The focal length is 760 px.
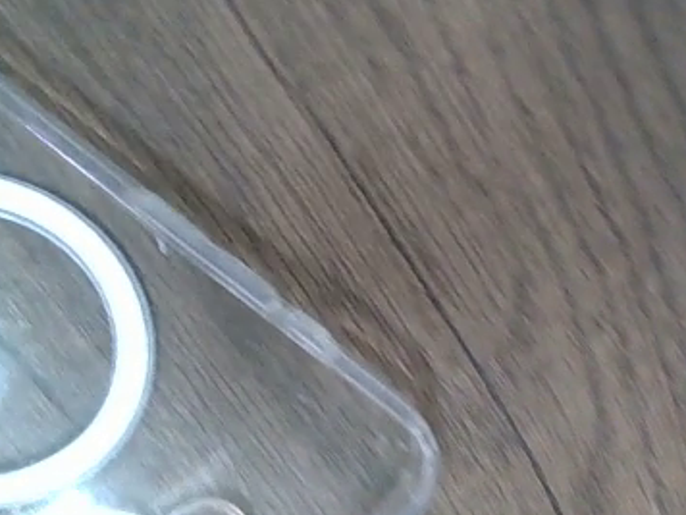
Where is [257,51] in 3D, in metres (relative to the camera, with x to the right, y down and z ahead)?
(-0.014, -0.033, 0.130)

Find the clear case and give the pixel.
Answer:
(33, 394)

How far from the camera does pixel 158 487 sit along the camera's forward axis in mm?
137

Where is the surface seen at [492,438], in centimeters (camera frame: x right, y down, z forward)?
(2.9, 3.5, 14.3)

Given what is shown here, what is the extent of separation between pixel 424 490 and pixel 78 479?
63 mm

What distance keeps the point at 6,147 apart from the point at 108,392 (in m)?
0.043

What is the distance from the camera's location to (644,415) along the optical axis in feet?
0.479

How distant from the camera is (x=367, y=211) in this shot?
0.135 meters

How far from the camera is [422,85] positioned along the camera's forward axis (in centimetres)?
13.3

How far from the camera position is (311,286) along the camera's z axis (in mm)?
136

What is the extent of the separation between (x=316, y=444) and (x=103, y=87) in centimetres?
7.1

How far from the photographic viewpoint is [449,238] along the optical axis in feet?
0.449

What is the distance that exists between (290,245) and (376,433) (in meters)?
0.039

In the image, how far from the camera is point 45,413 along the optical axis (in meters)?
0.133

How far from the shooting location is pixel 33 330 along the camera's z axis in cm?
13.1
